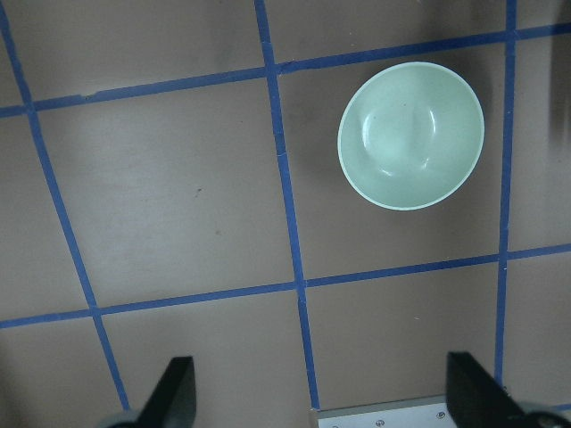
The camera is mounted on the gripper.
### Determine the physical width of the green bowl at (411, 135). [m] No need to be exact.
0.14 m, roughly.

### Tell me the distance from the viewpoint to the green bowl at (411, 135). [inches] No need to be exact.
17 in or so.

